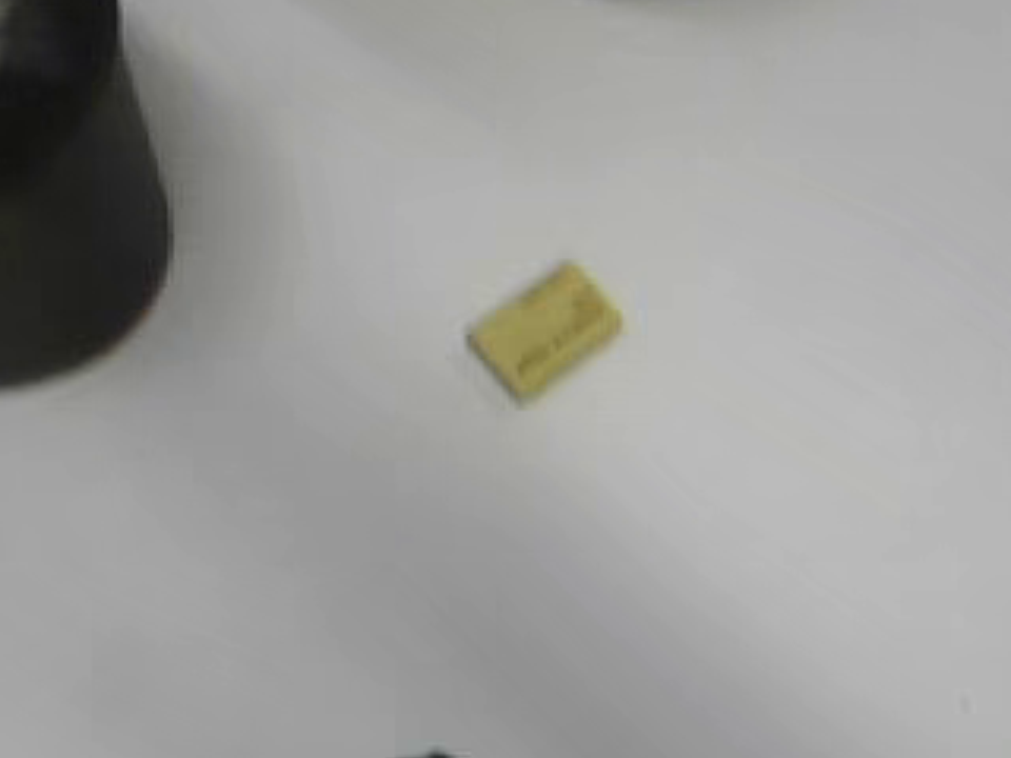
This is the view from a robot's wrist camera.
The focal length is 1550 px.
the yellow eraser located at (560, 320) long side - 3 centimetres.
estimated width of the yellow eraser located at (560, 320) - 2 centimetres.
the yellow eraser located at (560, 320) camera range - 37 centimetres.
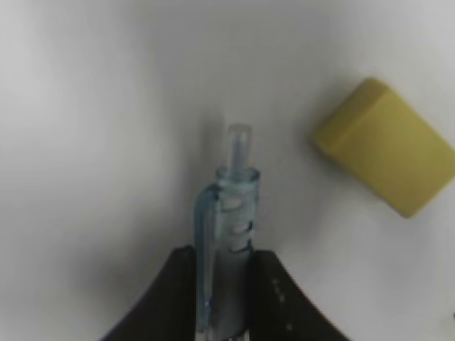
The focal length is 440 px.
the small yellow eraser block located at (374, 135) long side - 3 centimetres.
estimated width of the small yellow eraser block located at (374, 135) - 2 centimetres.
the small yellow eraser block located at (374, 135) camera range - 11 centimetres.
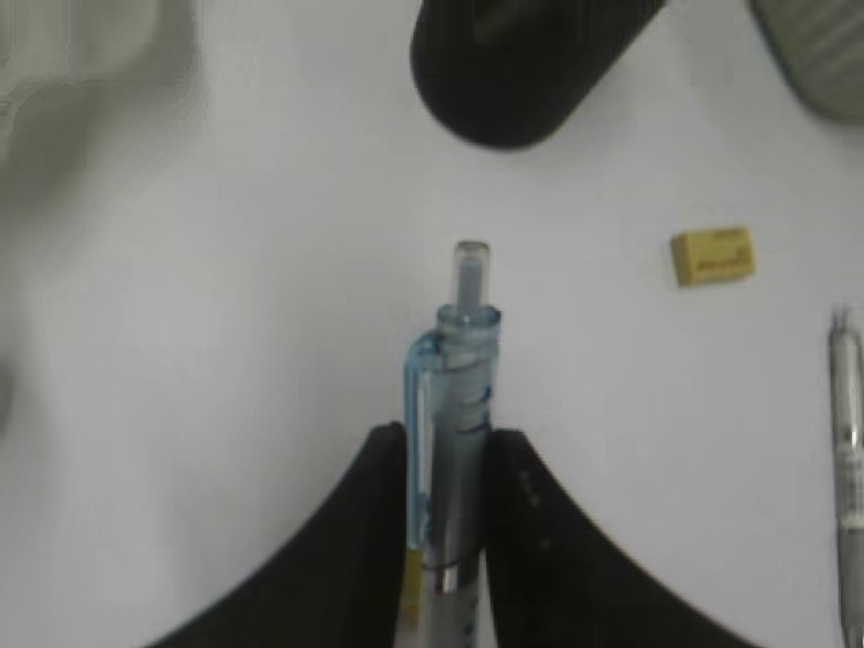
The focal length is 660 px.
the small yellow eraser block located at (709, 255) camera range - 29 centimetres.
